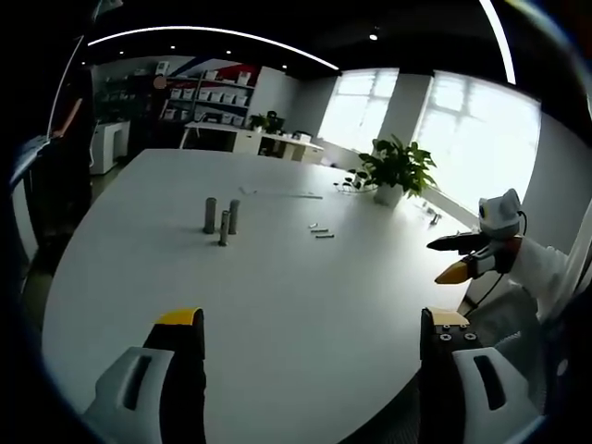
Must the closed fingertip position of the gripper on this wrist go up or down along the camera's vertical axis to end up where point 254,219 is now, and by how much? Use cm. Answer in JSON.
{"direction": "up", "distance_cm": 7.2}

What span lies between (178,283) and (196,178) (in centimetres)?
44.5

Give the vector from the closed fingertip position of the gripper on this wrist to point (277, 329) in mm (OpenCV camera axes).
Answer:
(-42, 70, 100)

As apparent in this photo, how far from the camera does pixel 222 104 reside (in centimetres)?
406.9

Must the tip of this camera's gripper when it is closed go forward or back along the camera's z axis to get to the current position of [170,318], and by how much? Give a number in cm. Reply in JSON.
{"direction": "back", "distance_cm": 4.0}

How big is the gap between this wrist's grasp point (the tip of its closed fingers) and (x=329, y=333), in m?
0.145

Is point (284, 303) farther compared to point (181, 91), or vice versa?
point (181, 91)

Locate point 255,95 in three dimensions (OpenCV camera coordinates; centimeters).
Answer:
(-143.0, -355.5, 436.9)

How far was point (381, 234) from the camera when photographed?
57.9 cm

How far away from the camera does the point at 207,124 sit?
2902 millimetres

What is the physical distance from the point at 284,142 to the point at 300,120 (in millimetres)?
1594

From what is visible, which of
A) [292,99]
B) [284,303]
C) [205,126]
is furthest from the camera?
[292,99]

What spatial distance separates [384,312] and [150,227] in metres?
0.452

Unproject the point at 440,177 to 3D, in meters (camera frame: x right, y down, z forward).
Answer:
(1.742, -0.638, 2.092)

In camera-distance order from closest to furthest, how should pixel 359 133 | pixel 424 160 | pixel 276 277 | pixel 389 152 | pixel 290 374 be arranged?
pixel 290 374
pixel 276 277
pixel 424 160
pixel 389 152
pixel 359 133

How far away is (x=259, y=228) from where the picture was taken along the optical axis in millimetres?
410

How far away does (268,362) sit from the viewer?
0.173m

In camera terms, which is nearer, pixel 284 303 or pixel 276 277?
pixel 284 303

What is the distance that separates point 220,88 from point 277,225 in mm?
5434

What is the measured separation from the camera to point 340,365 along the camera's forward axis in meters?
0.189

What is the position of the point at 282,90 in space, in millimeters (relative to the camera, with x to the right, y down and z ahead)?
(-732, -3893, 4623)

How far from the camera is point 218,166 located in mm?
705

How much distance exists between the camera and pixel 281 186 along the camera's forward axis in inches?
27.50

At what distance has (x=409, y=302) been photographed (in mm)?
325

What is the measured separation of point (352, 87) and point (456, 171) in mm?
2827

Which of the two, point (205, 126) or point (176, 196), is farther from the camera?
point (205, 126)

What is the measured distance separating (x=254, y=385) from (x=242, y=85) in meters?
5.702
